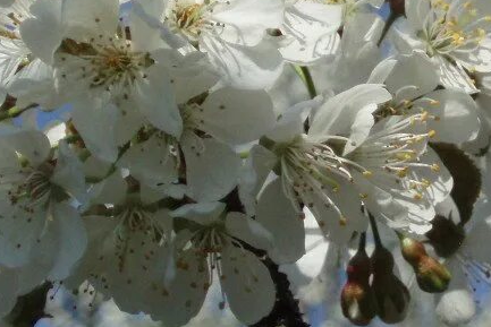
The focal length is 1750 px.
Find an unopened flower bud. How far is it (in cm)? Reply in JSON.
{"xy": [388, 287], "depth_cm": 30.0}
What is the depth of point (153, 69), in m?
0.265
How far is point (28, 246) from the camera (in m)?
0.271
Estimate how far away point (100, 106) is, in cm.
26.5
